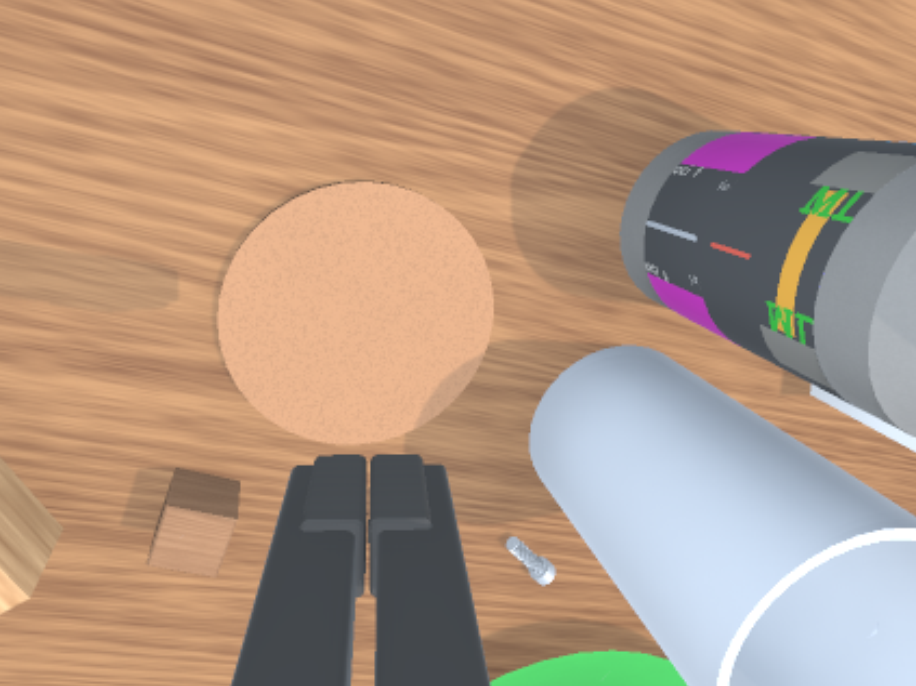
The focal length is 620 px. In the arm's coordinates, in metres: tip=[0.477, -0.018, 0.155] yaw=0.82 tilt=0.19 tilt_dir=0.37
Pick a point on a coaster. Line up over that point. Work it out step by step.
Coaster: pixel (356, 312)
Where the gripper would land: (323, 307)
Offset right in the picture: about 0.011 m
Offset up in the picture: about -0.002 m
Picture right, in the arm's axes = (cos(yaw), sin(yaw)) = (cos(0.82), sin(0.82)) = (0.682, 0.731)
Picture up, in the arm's axes = (-sin(yaw), cos(yaw)) = (-0.731, 0.682)
Move = offset right * picture right + offset up * picture up = 0.011 * (0.682, 0.731) + (-0.002) * (-0.731, 0.682) = (0.009, 0.007) m
Target = tip + move = (0.477, -0.018) + (0.009, 0.007) = (0.486, -0.011) m
Length of the move = sqrt(0.009^2 + 0.007^2) = 0.011 m
Already lined up (within 0.02 m)? 0.011 < 0.02, so yes
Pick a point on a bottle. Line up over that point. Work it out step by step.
Bottle: pixel (802, 258)
Where the gripper would land: (323, 307)
Offset right in the picture: about 0.106 m
Offset up in the picture: about 0.029 m
Picture right, in the arm's axes = (cos(yaw), sin(yaw)) = (cos(0.82), sin(0.82)) = (0.682, 0.731)
Picture up, in the arm's axes = (-sin(yaw), cos(yaw)) = (-0.731, 0.682)
Move = offset right * picture right + offset up * picture up = 0.106 * (0.682, 0.731) + 0.029 * (-0.731, 0.682) = (0.051, 0.097) m
Target = tip + move = (0.477, -0.018) + (0.051, 0.097) = (0.528, 0.079) m
Length of the move = sqrt(0.051^2 + 0.097^2) = 0.110 m
Already lined up (within 0.02 m)? 0.110 >= 0.02, so no
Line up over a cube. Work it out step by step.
Cube: pixel (195, 522)
Where the gripper would land: (323, 307)
Offset right in the picture: about -0.044 m
Offset up in the picture: about -0.063 m
Picture right, in the arm's axes = (cos(yaw), sin(yaw)) = (cos(0.82), sin(0.82)) = (0.682, 0.731)
Picture up, in the arm's axes = (-sin(yaw), cos(yaw)) = (-0.731, 0.682)
Move = offset right * picture right + offset up * picture up = -0.044 * (0.682, 0.731) + (-0.063) * (-0.731, 0.682) = (0.016, -0.075) m
Target = tip + move = (0.477, -0.018) + (0.016, -0.075) = (0.493, -0.093) m
Length of the move = sqrt(0.016^2 + (-0.075)^2) = 0.077 m
Already lined up (within 0.02 m)? 0.077 >= 0.02, so no
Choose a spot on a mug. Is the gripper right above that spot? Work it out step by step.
Mug: pixel (737, 537)
Where the gripper would land: (323, 307)
Offset right in the picture: about 0.088 m
Offset up in the picture: about -0.033 m
Picture right, in the arm's axes = (cos(yaw), sin(yaw)) = (cos(0.82), sin(0.82)) = (0.682, 0.731)
Picture up, in the arm's axes = (-sin(yaw), cos(yaw)) = (-0.731, 0.682)
Move = offset right * picture right + offset up * picture up = 0.088 * (0.682, 0.731) + (-0.033) * (-0.731, 0.682) = (0.084, 0.042) m
Target = tip + move = (0.477, -0.018) + (0.084, 0.042) = (0.561, 0.024) m
Length of the move = sqrt(0.084^2 + 0.042^2) = 0.094 m
Lined up (within 0.02 m)? 0.094 >= 0.02, so no
